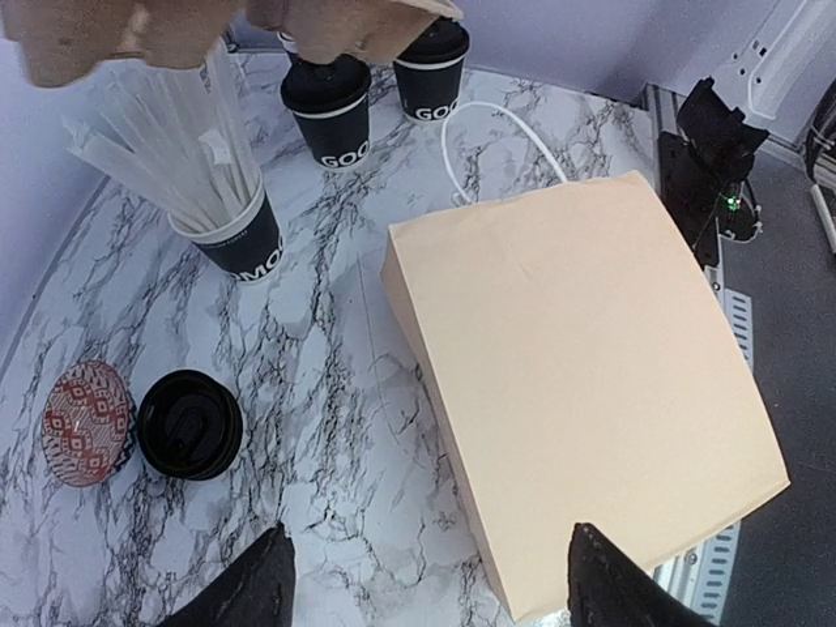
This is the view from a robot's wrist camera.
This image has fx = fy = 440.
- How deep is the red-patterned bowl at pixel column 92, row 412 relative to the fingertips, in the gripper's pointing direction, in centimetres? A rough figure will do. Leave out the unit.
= 22
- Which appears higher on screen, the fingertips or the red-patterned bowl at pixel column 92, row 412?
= the red-patterned bowl at pixel column 92, row 412
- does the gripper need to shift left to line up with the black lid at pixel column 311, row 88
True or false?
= true
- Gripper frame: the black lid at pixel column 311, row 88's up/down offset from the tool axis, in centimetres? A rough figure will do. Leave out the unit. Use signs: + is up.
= +13
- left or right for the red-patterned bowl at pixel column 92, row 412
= left
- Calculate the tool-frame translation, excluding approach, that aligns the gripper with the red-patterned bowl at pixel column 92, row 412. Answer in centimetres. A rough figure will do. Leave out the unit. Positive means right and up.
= -34, -14
